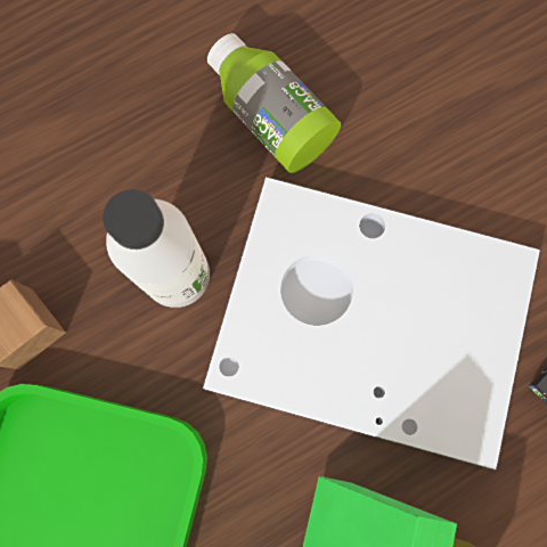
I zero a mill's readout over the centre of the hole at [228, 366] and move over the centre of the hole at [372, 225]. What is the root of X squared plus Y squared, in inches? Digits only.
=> 5.7
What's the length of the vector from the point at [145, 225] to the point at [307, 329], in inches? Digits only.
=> 6.4
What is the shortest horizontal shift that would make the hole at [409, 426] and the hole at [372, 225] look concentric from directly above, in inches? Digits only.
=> 5.7
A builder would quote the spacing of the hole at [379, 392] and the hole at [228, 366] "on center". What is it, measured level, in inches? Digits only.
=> 4.2
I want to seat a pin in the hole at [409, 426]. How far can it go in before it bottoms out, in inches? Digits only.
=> 0.3
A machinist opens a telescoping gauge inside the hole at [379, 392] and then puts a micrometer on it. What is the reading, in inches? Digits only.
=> 0.3
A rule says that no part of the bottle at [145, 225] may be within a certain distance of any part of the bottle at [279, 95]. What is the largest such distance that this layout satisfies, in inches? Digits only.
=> 3.4
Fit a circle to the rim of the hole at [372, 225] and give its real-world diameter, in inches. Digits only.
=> 0.8
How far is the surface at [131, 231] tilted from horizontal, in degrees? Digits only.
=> 0
